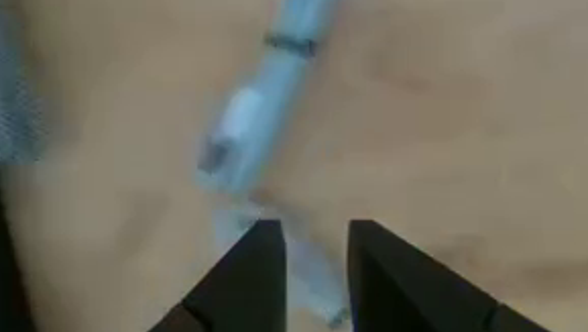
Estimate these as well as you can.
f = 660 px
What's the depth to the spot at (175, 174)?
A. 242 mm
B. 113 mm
A
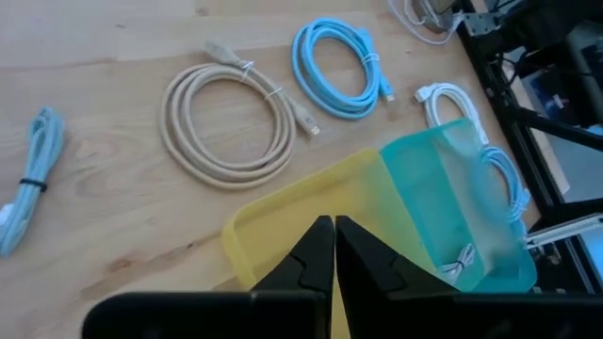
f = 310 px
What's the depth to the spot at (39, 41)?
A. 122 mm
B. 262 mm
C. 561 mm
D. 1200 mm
B
